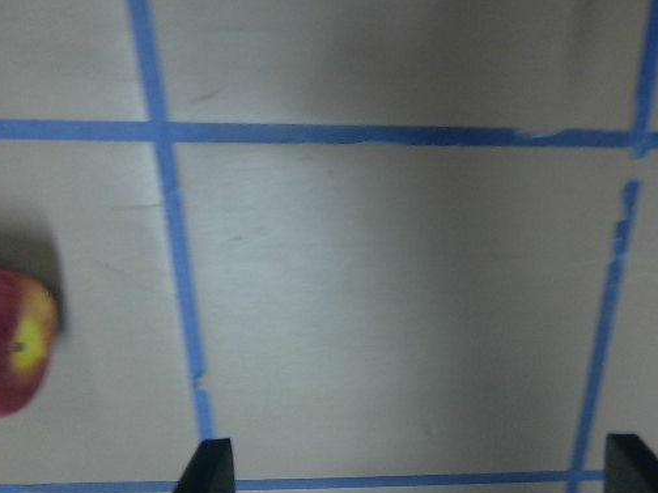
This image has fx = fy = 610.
finger alignment to the red apple at pixel x=0, y=310 - 19.2 cm to the left and 0.4 cm up
the red apple at pixel x=0, y=310 offset from the fingertips along pointing direction - 13.4 cm
